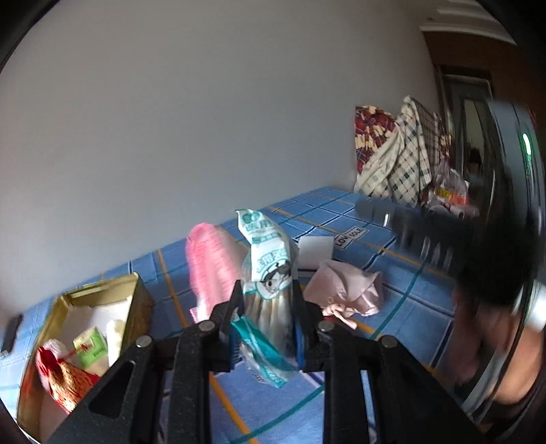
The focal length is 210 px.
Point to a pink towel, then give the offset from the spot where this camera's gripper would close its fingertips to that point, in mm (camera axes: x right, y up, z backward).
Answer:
[212, 260], offset (-35, 18, 2)

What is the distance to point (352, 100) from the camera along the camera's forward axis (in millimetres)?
673

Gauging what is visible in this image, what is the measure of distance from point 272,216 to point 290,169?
0.590ft

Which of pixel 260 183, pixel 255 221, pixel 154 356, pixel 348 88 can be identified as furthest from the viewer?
pixel 348 88

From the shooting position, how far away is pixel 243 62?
1.336 feet

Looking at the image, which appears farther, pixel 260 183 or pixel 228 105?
pixel 260 183

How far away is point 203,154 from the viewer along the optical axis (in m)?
0.45

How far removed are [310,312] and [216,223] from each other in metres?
0.46

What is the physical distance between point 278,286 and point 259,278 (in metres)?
0.01

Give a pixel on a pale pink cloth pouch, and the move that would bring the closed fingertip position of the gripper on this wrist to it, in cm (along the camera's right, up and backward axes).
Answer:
[345, 290], offset (9.0, -3.1, -9.2)

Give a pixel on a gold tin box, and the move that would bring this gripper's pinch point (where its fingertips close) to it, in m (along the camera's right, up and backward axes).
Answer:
[102, 301], offset (-0.279, -0.080, -0.130)

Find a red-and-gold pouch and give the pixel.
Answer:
(65,376)

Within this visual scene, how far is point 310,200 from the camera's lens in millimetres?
578

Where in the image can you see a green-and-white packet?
(90, 348)

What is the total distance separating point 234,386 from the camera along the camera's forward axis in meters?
0.16

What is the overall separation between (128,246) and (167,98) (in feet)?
1.12

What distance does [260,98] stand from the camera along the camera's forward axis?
18.59 inches

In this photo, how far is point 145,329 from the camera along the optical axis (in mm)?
214

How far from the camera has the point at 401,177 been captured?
72.5 cm

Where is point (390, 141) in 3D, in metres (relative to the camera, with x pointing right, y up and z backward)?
(0.498, 0.372, -0.678)

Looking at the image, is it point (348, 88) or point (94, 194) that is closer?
point (94, 194)

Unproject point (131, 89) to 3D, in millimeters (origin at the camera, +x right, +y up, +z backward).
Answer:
(-290, 308, -294)

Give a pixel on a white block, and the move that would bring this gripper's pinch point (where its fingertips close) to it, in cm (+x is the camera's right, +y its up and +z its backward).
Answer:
(316, 249), offset (7.4, 1.1, -17.6)
